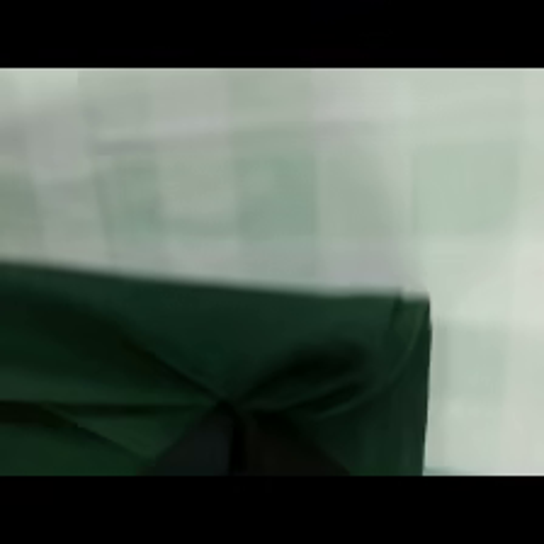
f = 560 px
the point at (x=477, y=100)/the point at (x=227, y=120) farther from lens - The point at (x=227, y=120).
closest between the point at (x=387, y=195) and the point at (x=69, y=91) - The point at (x=387, y=195).
closer to camera (the point at (x=120, y=214) vs the point at (x=494, y=156)) - The point at (x=494, y=156).
the point at (x=120, y=214) ↔ the point at (x=363, y=159) distance - 0.136 metres.
distance between the point at (x=69, y=91) and the point at (x=227, y=120) - 0.089 metres.
